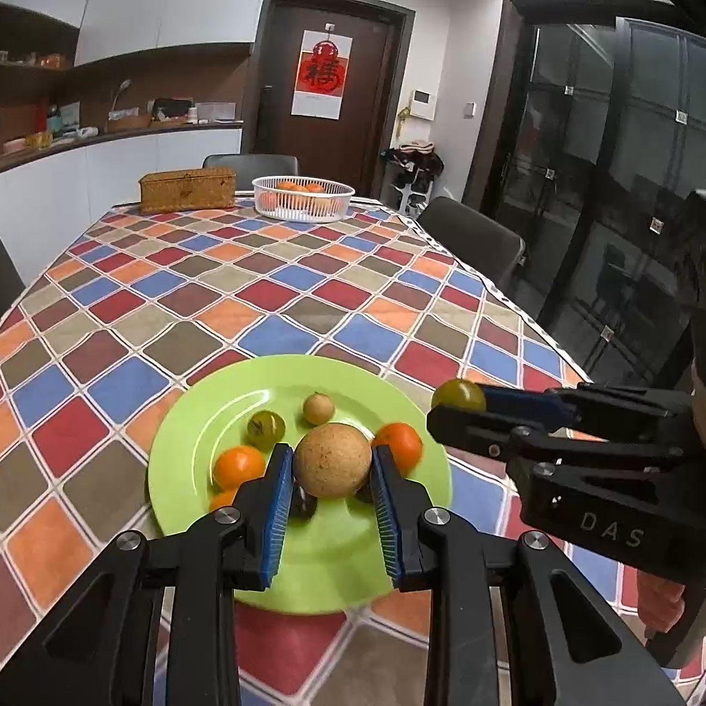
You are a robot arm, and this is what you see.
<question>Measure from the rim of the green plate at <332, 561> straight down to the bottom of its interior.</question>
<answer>1.5 cm</answer>
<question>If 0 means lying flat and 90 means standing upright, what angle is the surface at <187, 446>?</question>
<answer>19°</answer>
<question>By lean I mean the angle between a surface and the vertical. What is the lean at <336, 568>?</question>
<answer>69°</answer>
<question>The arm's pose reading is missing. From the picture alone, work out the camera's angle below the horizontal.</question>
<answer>37°</answer>
